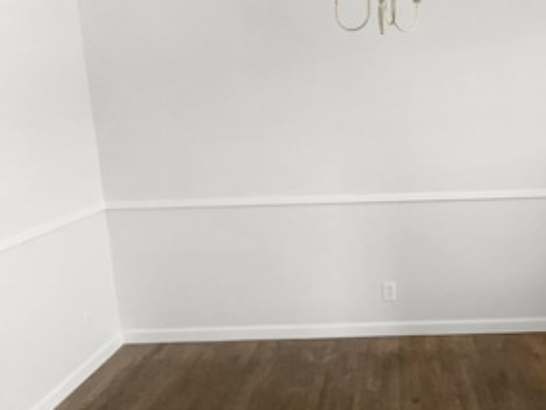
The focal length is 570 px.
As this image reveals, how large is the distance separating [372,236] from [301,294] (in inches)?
23.6

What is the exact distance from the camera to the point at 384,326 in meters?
3.65

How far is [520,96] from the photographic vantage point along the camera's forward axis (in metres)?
3.24

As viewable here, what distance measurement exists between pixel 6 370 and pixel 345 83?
228 cm

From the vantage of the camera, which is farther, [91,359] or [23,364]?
[91,359]

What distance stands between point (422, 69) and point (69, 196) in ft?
7.05

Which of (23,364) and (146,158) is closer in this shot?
(23,364)

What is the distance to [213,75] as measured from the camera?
3592 millimetres

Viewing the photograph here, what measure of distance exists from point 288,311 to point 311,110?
4.27ft

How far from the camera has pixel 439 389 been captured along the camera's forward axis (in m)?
2.91

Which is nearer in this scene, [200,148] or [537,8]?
[537,8]

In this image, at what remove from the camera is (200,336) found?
12.8ft

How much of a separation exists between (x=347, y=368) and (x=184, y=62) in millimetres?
2048

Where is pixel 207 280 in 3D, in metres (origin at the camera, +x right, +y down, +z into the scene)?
(-0.38, 0.49, 3.84)

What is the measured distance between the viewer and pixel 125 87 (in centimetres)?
372

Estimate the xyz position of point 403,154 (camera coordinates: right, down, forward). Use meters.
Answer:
(0.81, -0.31, 3.44)

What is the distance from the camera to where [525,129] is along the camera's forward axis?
326 cm

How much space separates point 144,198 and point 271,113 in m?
0.96

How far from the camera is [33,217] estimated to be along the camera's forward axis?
324cm

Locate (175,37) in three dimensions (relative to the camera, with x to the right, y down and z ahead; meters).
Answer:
(-0.53, -0.98, 3.60)

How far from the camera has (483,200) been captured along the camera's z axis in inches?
133
